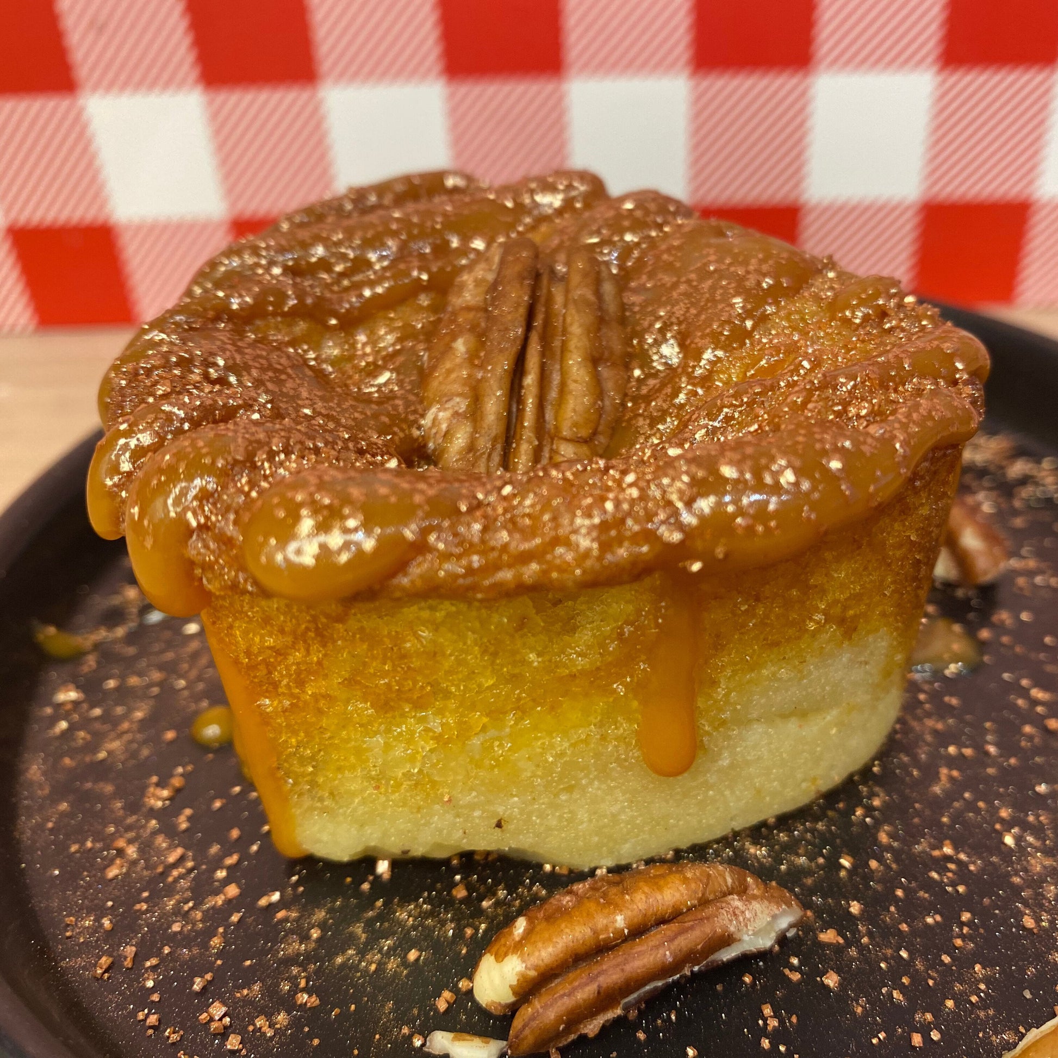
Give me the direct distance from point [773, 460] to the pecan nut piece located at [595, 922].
4.4 centimetres.
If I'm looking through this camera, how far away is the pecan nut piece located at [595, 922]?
13.4 centimetres.
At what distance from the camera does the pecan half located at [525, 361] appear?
15.2 centimetres.
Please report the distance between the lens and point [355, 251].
16.9 centimetres.
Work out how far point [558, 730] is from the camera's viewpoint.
14.3 centimetres.
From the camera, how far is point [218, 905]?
14.5 centimetres.
